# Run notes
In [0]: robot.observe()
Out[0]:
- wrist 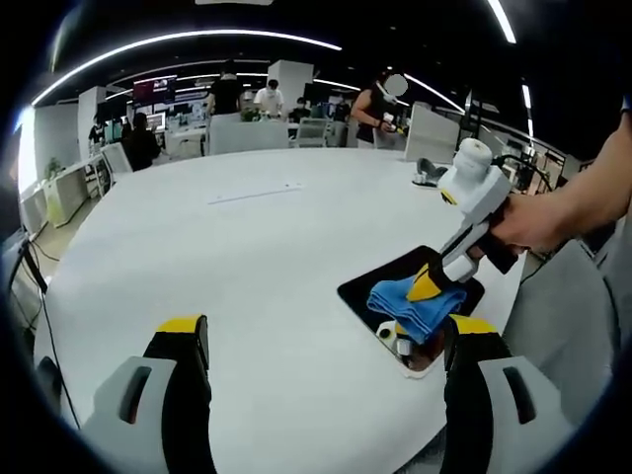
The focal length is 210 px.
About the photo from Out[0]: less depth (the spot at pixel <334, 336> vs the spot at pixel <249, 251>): The spot at pixel <334, 336>
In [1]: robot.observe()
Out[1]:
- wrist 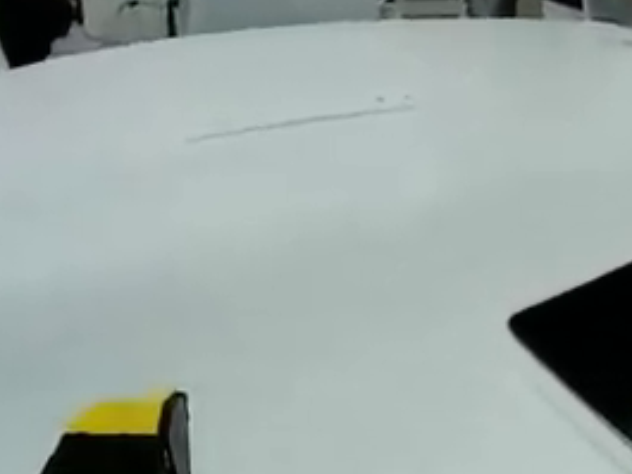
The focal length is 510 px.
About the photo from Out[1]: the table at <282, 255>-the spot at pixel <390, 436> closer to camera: The spot at pixel <390, 436>
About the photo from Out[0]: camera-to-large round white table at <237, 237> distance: 0.38 m
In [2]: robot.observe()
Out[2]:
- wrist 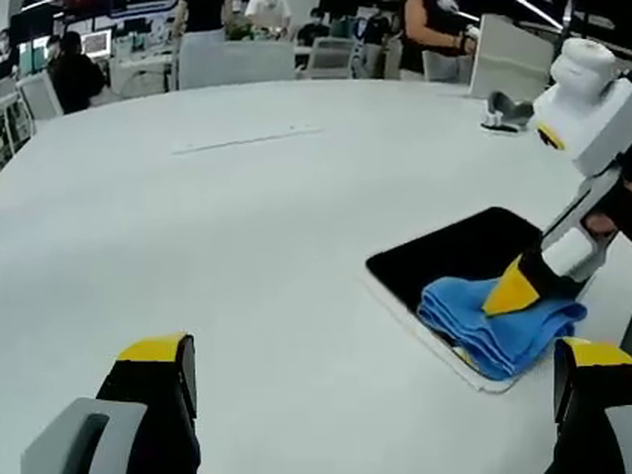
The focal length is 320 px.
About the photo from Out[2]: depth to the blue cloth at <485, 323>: 0.20 m
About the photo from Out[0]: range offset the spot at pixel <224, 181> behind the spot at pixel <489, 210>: 0.46 m
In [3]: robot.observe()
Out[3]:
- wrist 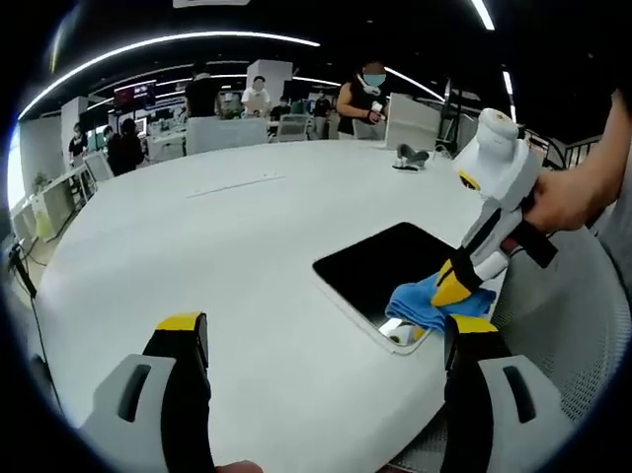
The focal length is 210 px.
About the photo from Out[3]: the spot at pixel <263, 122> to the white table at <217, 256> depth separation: 0.83 m
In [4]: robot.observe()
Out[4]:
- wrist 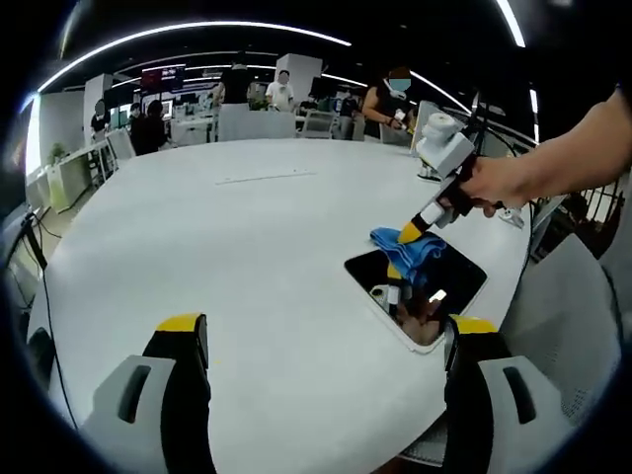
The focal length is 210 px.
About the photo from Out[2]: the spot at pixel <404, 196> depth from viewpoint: 0.40 m
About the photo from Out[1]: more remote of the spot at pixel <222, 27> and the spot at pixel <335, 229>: The spot at pixel <222, 27>
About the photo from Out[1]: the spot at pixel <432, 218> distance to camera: 0.38 m
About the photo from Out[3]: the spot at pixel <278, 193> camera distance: 0.50 m
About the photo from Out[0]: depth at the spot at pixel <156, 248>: 0.31 m
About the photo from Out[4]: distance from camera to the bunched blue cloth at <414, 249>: 0.29 m
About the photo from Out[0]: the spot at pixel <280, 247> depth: 0.36 m
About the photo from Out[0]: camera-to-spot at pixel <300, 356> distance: 0.20 m
